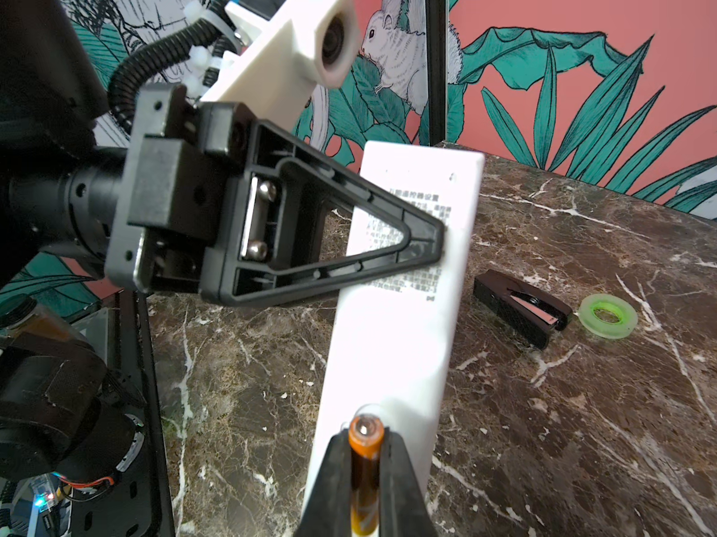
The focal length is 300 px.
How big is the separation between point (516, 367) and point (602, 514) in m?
0.123

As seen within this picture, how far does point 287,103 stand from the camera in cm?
15.3

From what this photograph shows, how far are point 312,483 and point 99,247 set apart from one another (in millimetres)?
133

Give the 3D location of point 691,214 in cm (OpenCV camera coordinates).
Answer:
(46.8, -7.1, 41.9)

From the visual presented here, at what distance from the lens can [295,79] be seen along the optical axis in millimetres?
150

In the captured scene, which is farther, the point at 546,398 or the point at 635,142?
the point at 635,142

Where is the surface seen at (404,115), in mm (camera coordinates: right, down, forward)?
(111, -338, 724)

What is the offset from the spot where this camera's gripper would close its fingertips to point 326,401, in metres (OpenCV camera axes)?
(-0.013, -0.002, 0.030)

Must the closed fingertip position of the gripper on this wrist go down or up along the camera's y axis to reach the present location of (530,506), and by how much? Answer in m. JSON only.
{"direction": "down", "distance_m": 0.124}

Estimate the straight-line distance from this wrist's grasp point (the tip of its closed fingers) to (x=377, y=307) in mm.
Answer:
48

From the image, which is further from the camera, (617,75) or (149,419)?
(617,75)

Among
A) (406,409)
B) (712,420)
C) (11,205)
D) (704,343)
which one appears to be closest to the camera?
(406,409)

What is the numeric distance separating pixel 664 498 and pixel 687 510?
1.3cm

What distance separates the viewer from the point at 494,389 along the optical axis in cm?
30.2

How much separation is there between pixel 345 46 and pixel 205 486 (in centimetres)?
36.2

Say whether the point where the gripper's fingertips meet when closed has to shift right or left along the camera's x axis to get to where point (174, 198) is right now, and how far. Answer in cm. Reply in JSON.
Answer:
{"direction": "left", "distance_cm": 5.7}

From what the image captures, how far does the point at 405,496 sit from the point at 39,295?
673 millimetres

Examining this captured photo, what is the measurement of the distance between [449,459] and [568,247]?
322mm

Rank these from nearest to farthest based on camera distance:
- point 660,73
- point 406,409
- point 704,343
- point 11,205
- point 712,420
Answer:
point 406,409, point 11,205, point 712,420, point 704,343, point 660,73

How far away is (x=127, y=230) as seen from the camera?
0.096 metres

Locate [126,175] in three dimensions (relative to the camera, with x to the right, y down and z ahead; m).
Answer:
(-0.073, -0.028, 0.097)

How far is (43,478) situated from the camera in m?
0.306

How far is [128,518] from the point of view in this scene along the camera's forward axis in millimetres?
273

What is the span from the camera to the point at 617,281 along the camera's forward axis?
14.33 inches

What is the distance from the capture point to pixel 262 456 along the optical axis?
30.0 cm

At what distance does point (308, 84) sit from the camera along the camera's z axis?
15.7cm

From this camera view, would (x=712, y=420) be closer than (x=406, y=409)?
No
